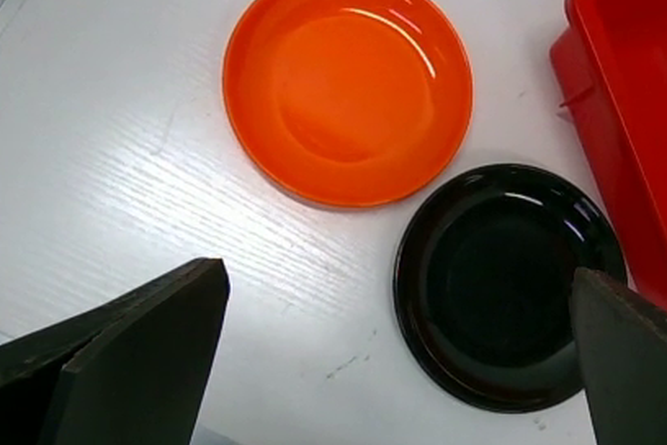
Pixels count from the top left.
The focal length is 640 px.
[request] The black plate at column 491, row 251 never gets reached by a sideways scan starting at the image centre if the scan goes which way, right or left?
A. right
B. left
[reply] B
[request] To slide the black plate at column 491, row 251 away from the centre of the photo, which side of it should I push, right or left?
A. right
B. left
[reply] B
